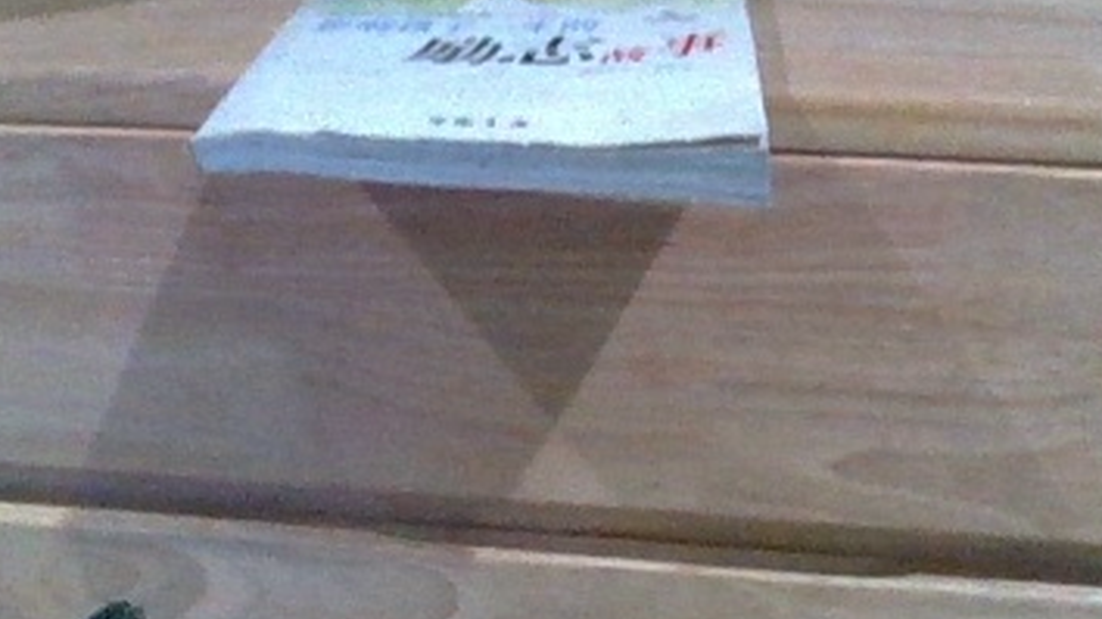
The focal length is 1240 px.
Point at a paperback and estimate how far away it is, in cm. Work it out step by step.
Location: (518, 48)
Edges: (253, 60), (758, 60)
Span in the image = 758 - 253 = 505 px
Real span ≈ 13.8 cm
Distance from the camera = focal length × real span / span in the image = 1240 × 13.8 / 505 = 33.9 cm
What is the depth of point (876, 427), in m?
0.39
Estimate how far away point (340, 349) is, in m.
0.40
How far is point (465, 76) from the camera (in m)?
0.33
